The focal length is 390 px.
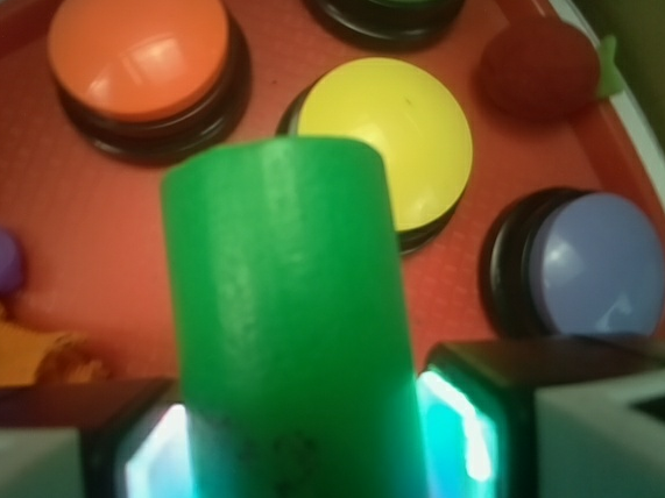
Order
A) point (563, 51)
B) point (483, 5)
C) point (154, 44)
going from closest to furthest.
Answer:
point (154, 44) < point (563, 51) < point (483, 5)

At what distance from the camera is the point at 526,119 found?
187mm

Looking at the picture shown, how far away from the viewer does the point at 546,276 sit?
6.23 inches

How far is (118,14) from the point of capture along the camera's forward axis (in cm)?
14.1

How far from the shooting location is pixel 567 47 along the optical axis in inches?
6.57

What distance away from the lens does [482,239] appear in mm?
190

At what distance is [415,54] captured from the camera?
0.646ft

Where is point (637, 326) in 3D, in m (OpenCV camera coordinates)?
(0.133, 0.033, 0.163)

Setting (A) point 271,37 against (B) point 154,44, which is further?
(A) point 271,37

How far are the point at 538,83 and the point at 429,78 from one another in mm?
55

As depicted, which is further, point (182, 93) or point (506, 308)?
point (506, 308)

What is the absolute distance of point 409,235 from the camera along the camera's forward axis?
0.16m

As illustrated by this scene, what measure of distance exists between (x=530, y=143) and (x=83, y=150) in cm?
21.8

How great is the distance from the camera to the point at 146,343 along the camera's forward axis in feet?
0.52

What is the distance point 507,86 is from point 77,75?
182mm

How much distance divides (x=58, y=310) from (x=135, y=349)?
0.04 m

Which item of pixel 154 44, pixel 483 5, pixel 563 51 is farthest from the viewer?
pixel 483 5

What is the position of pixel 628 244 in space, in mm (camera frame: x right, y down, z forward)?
(128, -2, 165)

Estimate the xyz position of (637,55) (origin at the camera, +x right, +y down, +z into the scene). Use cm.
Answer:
(18.5, -11.8, 22.3)

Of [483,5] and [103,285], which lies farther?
[483,5]

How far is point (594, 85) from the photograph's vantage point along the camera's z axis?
6.94 inches

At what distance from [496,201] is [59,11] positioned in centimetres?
21.1

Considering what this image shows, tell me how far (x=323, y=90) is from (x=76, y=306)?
0.451ft
